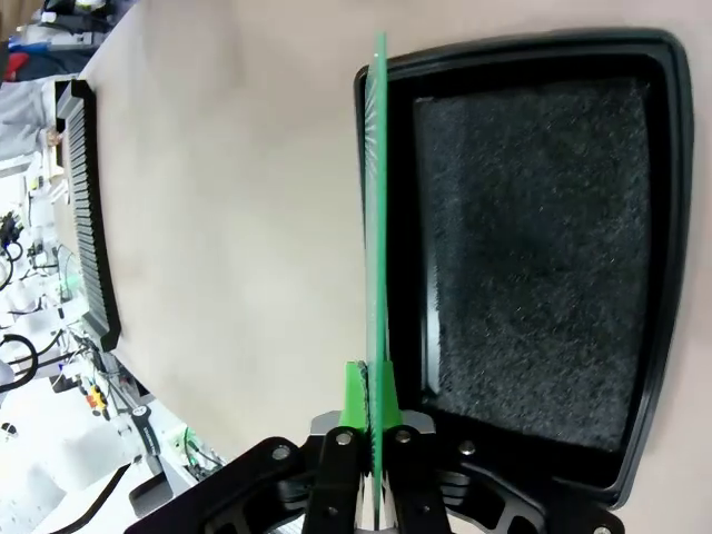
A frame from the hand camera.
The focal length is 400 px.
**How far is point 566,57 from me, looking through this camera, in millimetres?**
Around 113 millimetres.

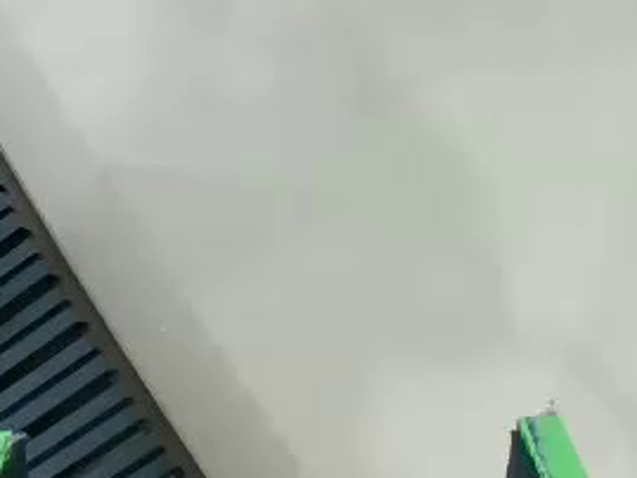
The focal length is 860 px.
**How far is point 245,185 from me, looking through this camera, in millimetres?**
Around 251 millimetres.

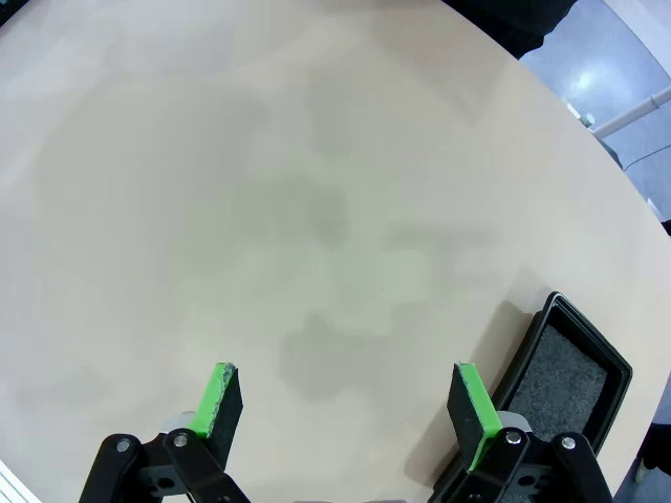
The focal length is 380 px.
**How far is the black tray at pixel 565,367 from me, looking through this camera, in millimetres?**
Around 263 millimetres.

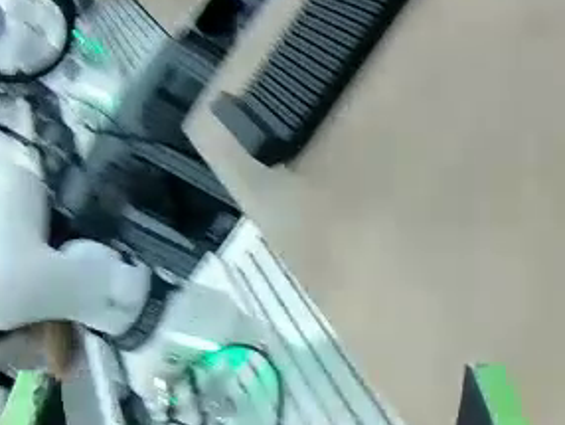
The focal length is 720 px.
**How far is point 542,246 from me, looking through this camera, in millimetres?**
Around 498 millimetres.

